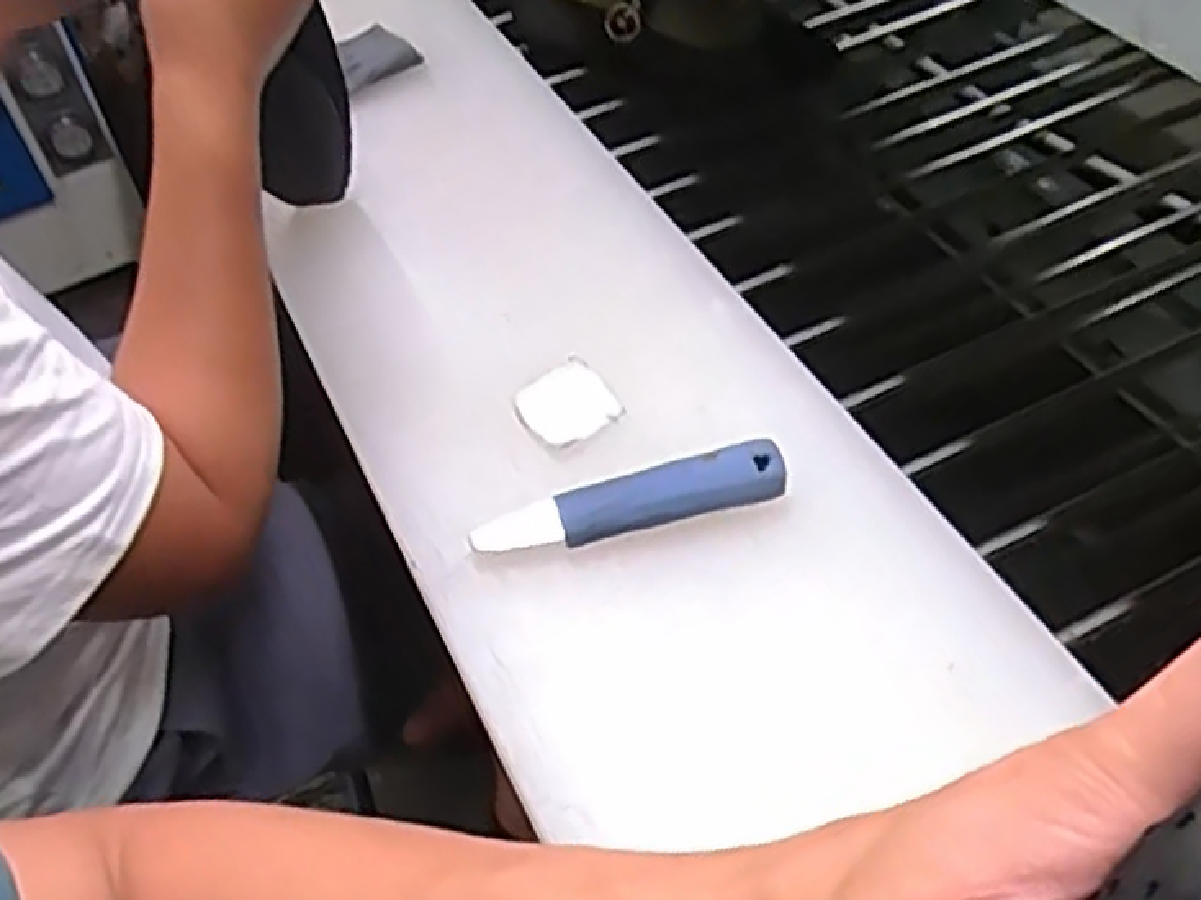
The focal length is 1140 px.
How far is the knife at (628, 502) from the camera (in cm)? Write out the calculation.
Edges: (469, 542), (785, 463)
Real span across the view: about 16.2 cm
Apparent span = sqrt((785 - 469)^2 + (542 - 463)^2) = 326 px
Depth = focal length * real span / apparent span = 1140 * 16.2 / 326 = 56.7 cm
